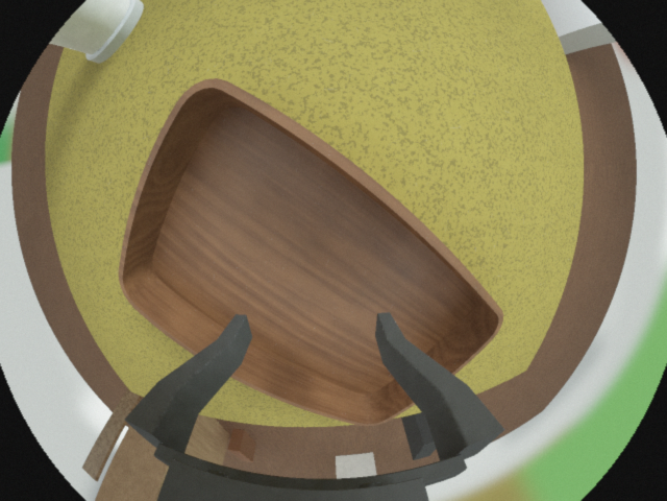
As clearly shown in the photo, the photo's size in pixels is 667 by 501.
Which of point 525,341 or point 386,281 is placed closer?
point 386,281

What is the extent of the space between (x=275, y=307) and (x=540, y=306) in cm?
33.3

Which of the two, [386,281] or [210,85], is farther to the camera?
[386,281]

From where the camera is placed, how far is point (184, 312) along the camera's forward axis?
15.6 cm

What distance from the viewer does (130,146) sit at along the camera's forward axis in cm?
12.0

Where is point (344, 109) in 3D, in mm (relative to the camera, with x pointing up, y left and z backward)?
(95, -7, -127)

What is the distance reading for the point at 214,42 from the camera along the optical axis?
0.098 meters

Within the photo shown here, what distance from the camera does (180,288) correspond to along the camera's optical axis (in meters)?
0.162

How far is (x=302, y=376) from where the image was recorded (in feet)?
0.625

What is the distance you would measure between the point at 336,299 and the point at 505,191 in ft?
0.584

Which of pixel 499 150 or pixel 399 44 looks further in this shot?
pixel 499 150

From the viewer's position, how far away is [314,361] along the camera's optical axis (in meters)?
0.192

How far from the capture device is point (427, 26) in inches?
3.91

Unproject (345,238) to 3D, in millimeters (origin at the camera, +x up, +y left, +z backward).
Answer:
(8, -8, -154)

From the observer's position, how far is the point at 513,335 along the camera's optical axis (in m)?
0.209

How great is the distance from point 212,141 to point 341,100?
95mm

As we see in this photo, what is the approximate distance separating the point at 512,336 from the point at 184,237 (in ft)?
1.268

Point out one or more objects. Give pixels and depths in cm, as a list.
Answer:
- tray (291, 259): 15.7 cm
